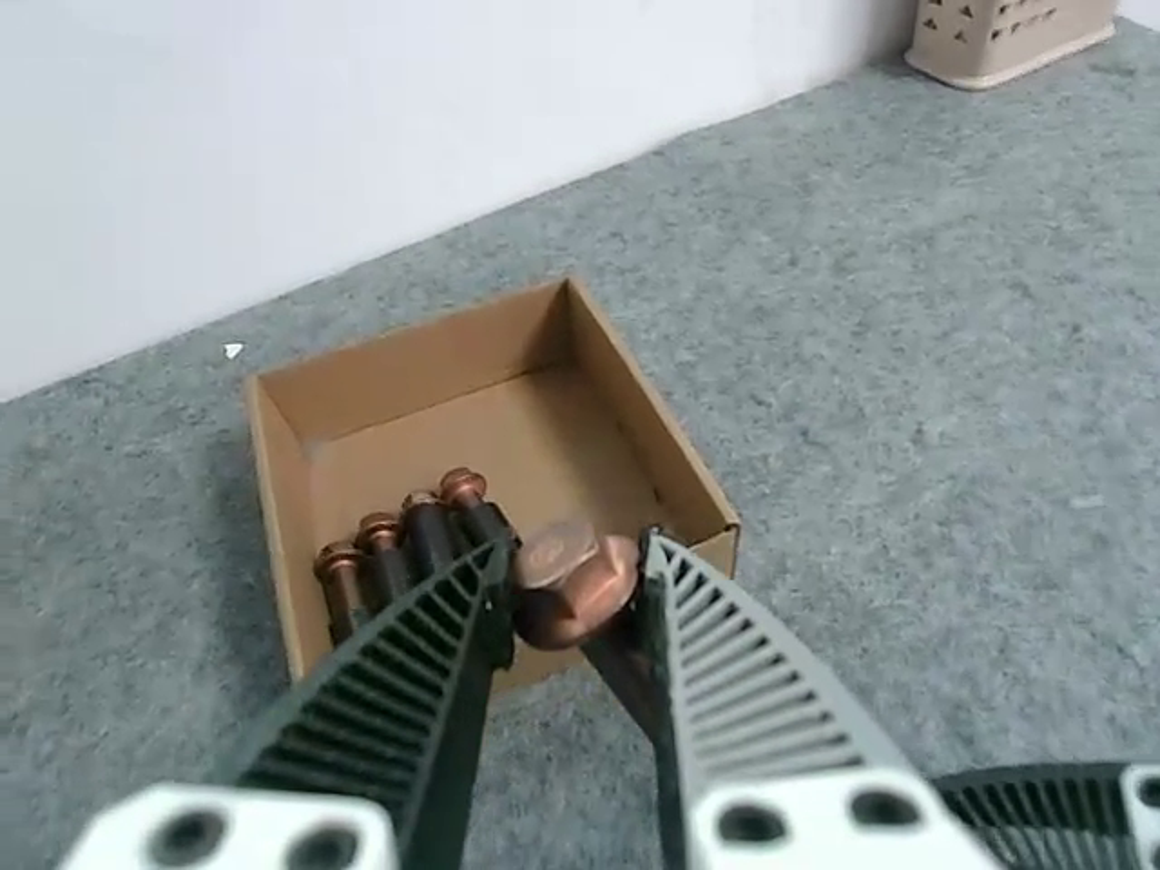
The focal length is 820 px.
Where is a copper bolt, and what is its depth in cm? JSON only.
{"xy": [577, 584], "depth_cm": 12.3}
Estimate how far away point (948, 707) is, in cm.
28.1
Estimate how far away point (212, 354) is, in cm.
43.9
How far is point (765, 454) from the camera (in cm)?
36.0
